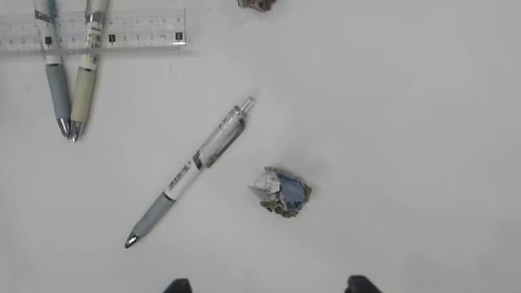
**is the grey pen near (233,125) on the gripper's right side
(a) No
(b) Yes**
(a) No

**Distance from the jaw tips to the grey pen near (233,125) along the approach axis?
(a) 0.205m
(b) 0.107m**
(a) 0.205m

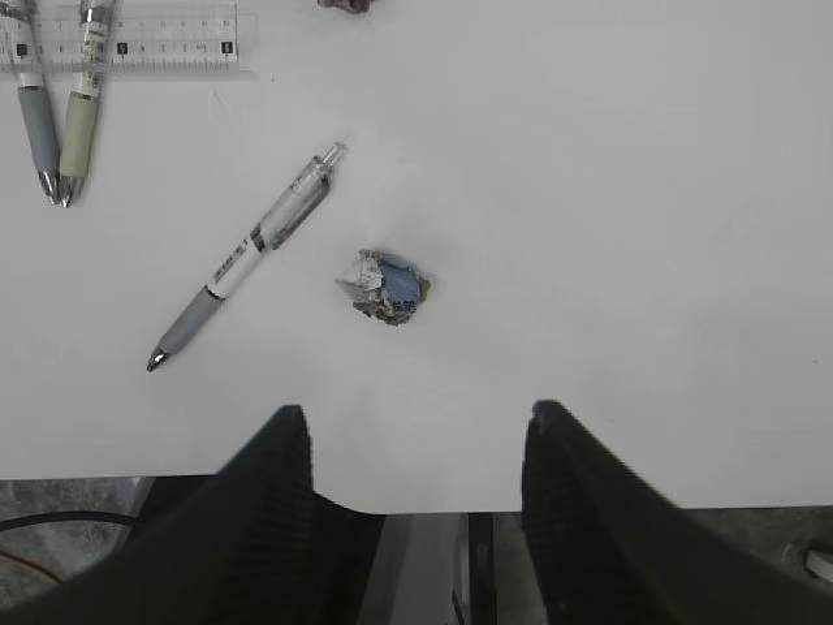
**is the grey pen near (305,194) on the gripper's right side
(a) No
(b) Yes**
(a) No

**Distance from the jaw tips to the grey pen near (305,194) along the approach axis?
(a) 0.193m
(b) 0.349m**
(a) 0.193m

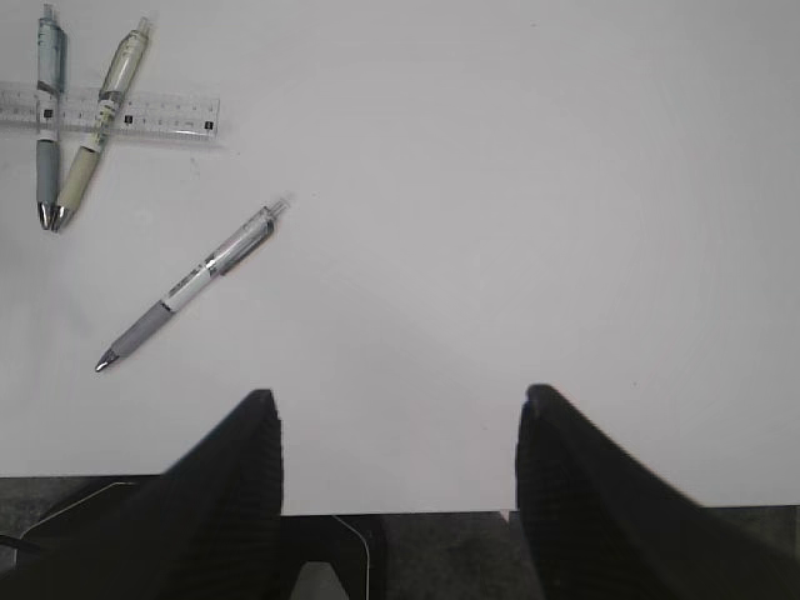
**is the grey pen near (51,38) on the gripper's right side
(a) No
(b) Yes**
(a) No

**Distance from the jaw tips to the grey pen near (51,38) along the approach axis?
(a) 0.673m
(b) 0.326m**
(b) 0.326m

